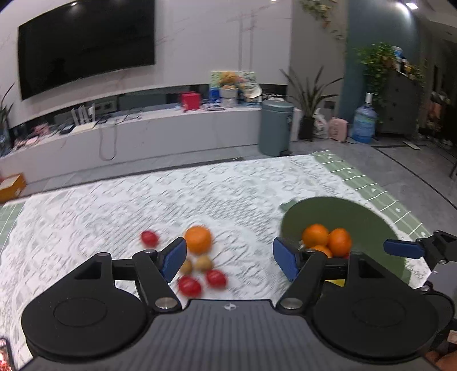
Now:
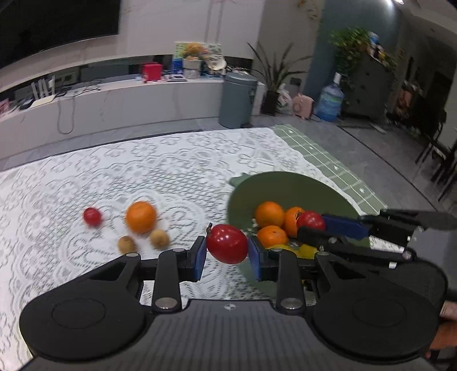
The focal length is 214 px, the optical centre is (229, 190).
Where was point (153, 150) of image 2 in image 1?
[202, 178]
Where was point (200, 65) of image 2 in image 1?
[236, 94]
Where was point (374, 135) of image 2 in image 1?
[409, 153]
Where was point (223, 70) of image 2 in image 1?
[259, 97]
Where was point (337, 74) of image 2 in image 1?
[368, 94]
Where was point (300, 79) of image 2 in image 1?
[333, 102]
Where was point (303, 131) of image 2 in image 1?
[341, 156]
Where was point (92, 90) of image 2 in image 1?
[133, 119]
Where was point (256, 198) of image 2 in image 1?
[303, 222]
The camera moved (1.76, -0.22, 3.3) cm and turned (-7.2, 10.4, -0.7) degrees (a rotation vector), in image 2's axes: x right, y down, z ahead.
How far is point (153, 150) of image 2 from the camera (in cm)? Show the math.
In image 1: (202, 178)
Lens distortion: too large to triangulate
Estimated depth ≈ 46.3 cm
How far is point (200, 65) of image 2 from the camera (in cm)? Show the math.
In image 1: (236, 94)
Lens distortion: too large to triangulate
Estimated depth ≈ 146.8 cm
